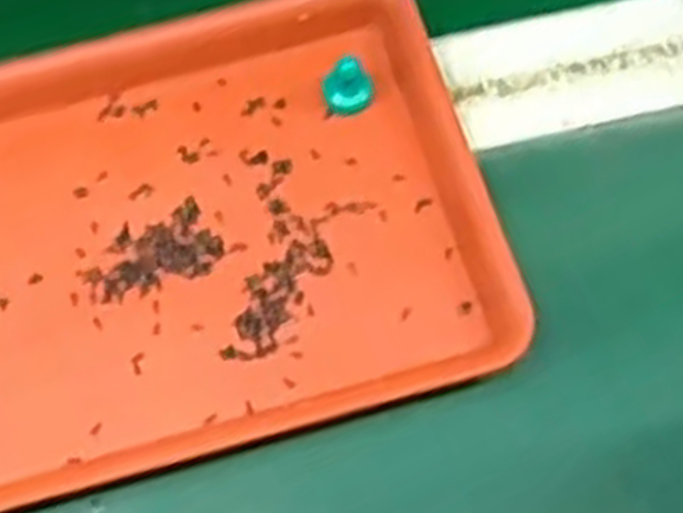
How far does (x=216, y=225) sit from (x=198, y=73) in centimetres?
6.3

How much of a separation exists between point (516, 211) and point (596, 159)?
0.034 meters

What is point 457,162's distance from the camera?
1.381 feet

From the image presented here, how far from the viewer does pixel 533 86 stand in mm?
453

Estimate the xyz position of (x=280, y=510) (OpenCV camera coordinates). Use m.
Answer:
(-0.019, 0.080, 0.385)

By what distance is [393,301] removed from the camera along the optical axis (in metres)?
0.417

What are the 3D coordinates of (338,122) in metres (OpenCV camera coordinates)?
(-0.001, -0.050, 0.444)

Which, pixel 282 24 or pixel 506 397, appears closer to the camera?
pixel 506 397

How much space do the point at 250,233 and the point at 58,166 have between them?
7.6 cm

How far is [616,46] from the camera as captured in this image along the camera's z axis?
1.510 feet

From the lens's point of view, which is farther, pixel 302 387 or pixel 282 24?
pixel 282 24

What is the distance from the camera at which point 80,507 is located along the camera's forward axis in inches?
15.51

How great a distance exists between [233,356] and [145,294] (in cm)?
3.9

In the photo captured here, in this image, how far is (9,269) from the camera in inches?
16.57

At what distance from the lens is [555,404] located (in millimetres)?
406

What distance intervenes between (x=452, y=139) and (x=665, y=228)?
80mm

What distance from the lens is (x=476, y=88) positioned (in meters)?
0.453

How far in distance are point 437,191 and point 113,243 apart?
116mm

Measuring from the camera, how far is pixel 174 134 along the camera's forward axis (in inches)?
17.37

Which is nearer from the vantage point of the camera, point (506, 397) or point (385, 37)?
point (506, 397)

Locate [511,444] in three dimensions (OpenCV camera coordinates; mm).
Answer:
(55, 61, 398)
